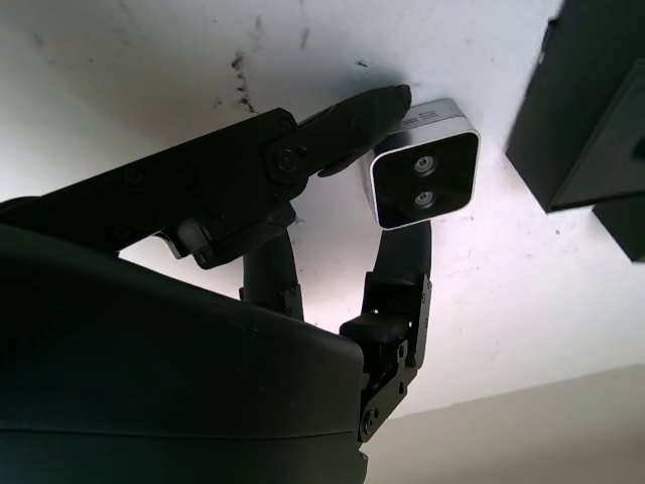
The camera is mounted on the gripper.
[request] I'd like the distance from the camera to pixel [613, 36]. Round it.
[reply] Looks like 12 cm.
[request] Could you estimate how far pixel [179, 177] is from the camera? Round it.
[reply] 8 cm.
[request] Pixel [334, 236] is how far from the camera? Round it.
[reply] It's about 21 cm away.
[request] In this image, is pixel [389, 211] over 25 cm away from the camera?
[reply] no
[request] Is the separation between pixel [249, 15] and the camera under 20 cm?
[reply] yes
